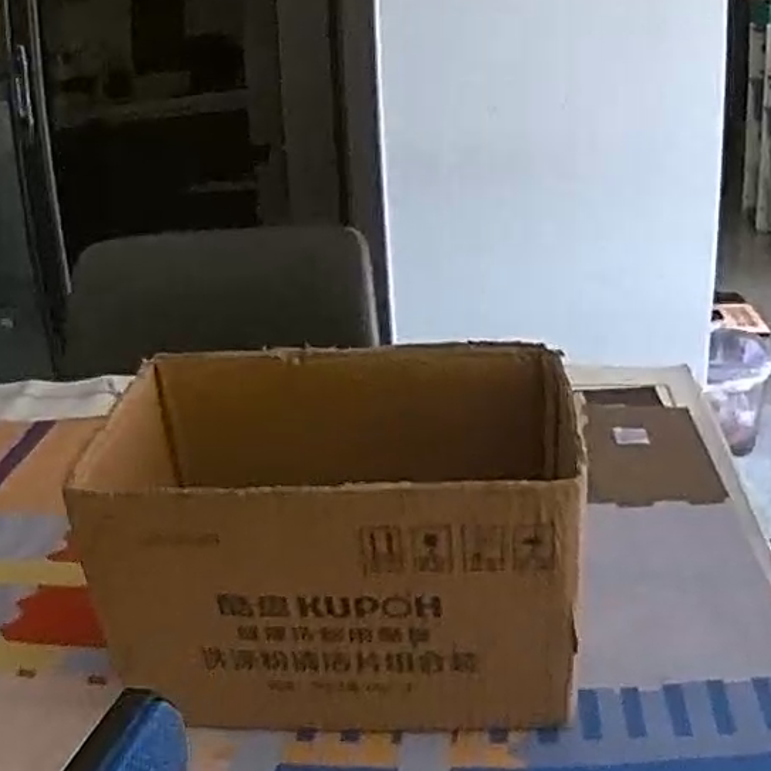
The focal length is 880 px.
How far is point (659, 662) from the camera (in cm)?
47.2
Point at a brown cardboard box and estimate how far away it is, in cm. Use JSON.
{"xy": [310, 537], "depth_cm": 36.1}
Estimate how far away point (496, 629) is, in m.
0.389
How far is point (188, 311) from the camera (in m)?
0.922
